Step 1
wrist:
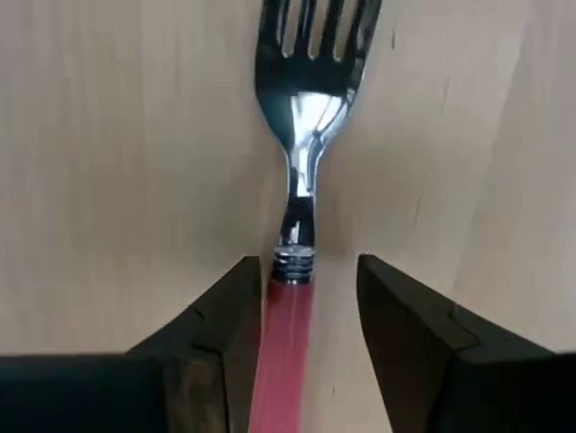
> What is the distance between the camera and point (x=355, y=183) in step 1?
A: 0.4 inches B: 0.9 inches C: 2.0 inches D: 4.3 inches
D
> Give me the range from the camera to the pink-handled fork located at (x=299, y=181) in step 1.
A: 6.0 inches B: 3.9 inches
B
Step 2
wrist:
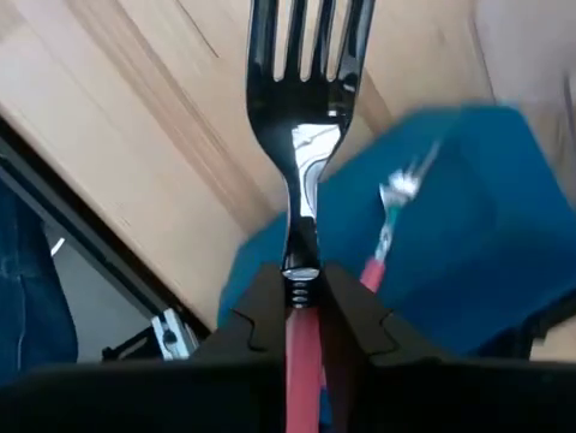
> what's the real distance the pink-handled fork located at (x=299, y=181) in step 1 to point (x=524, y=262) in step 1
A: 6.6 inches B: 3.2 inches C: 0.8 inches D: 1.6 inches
B
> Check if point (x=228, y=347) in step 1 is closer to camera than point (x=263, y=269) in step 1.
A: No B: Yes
B
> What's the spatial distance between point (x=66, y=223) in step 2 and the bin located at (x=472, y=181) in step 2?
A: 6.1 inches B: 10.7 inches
B
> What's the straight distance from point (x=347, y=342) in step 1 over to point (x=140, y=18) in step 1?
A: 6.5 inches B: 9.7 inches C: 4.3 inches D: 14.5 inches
C
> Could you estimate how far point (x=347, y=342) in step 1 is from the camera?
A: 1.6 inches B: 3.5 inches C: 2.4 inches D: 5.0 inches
D
